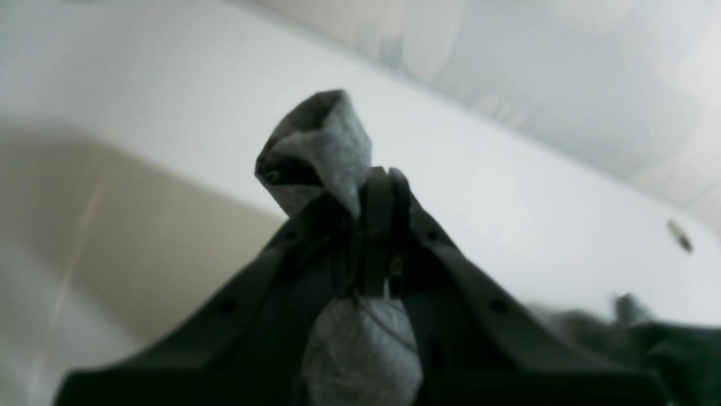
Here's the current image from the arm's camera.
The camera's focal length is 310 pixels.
Operator: Find the distance between the point at (670, 204) and the point at (96, 211). In meters, please. Number only.
Robot: 0.821
Operator: At what distance from the camera does the point at (131, 311) appear, in meters? Number only.
Robot: 0.175
Operator: Say which is more distant from the camera: the point at (670, 204) or the point at (640, 117).
Robot: point at (670, 204)
